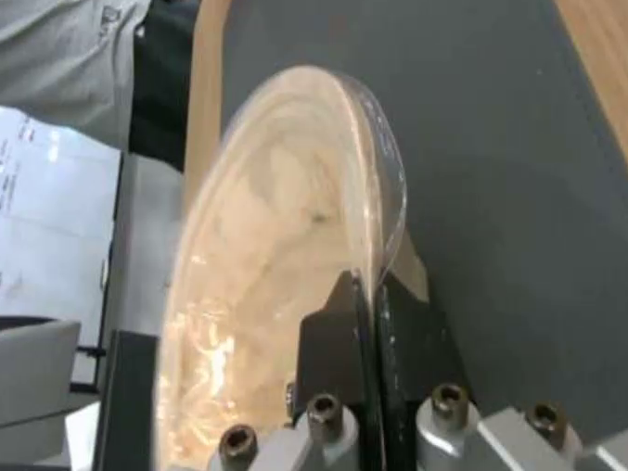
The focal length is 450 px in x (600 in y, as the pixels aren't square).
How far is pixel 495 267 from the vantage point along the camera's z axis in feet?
0.541

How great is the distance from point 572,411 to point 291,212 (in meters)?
0.124

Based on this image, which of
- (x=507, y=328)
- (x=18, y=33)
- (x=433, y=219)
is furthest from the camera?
(x=18, y=33)

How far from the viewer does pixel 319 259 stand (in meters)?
0.198

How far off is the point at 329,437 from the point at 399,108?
17.3cm

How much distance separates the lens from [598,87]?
13.8 cm

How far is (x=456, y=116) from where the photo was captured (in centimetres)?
19.5

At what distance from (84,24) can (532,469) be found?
140.0 centimetres

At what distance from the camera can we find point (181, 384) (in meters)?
0.213

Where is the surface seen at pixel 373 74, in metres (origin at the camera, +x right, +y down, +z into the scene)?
(0.035, -0.070, 0.265)

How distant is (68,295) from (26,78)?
83.02 inches

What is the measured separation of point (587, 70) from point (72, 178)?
3.691 meters

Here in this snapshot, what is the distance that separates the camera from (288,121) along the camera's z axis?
0.189m

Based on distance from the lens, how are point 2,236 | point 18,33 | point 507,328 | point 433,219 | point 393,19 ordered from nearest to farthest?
point 507,328, point 433,219, point 393,19, point 18,33, point 2,236

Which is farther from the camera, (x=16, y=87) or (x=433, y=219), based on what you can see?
(x=16, y=87)

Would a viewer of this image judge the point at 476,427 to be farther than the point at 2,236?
No

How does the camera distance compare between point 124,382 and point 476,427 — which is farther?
point 124,382

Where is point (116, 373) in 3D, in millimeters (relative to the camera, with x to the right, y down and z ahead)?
(-245, 130, 565)

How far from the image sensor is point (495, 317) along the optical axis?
0.531 ft

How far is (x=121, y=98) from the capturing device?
1.317 metres

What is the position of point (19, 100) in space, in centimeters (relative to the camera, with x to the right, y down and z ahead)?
(-79.7, -27.5, 126.1)

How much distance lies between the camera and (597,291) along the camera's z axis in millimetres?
130

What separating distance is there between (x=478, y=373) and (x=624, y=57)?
0.091m
